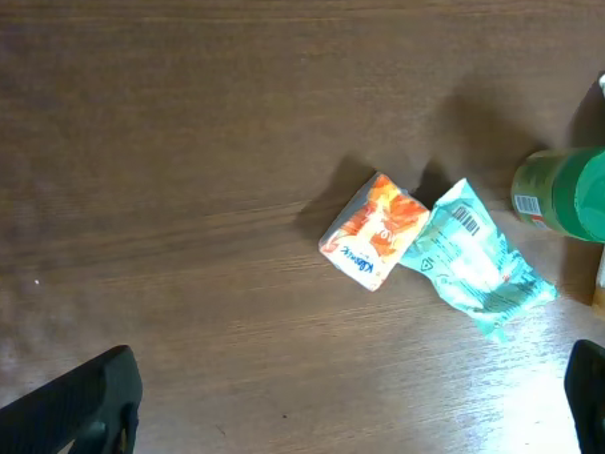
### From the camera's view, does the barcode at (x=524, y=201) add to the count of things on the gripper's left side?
No.

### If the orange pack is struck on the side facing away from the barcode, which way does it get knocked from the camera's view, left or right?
Right.

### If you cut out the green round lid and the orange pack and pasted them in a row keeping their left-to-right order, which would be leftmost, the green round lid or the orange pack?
The orange pack.

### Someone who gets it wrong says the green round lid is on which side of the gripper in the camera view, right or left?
Left.

